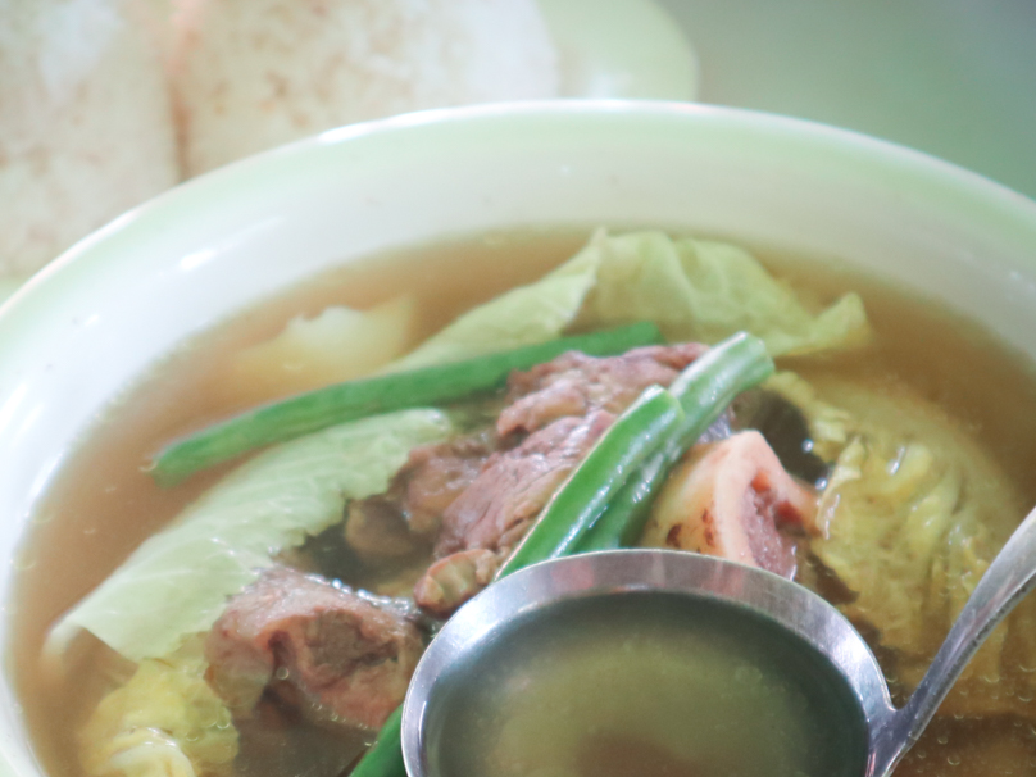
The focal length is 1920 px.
Query: Which is nearest the camera out of the green bean @ (541, 544) and the cabbage leaf @ (658, 296)?
Result: The green bean
Query: Give me the range from the camera to the point at (241, 754). Use centimeters.
Result: 30.0 centimetres
Query: Distance of the point at (525, 475) from the lens in centimeters?
Result: 31.7 centimetres
Query: Distance, the green bean @ (541, 544) to the cabbage leaf @ (658, 296) in centimeters?
Result: 8.3 centimetres
Query: Find the distance between the point at (459, 687) and the camera. Use centimeters.
Result: 29.0 centimetres
